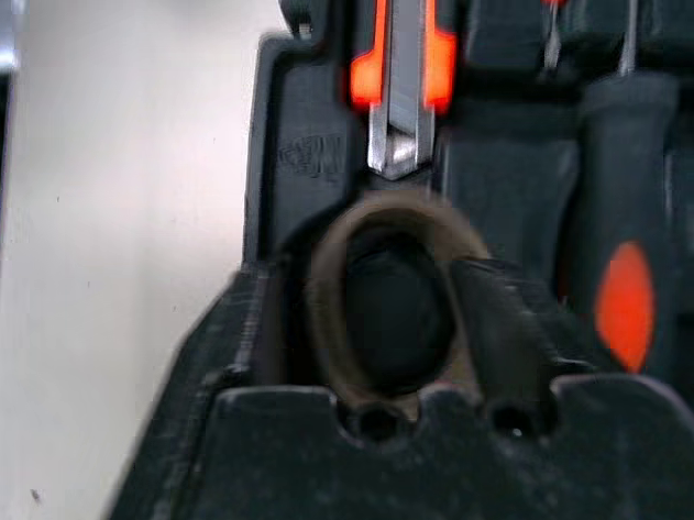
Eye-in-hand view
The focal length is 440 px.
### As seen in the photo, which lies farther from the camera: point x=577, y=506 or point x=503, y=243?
Point x=503, y=243.

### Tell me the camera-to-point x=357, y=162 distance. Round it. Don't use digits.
Eleven centimetres.

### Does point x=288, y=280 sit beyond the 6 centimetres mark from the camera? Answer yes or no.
Yes.

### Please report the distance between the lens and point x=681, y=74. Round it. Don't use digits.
Ten centimetres.

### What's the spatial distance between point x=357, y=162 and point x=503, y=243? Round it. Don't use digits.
Four centimetres.

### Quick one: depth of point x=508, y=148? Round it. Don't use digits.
Eleven centimetres.

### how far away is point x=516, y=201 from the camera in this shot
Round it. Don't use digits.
Eleven centimetres.

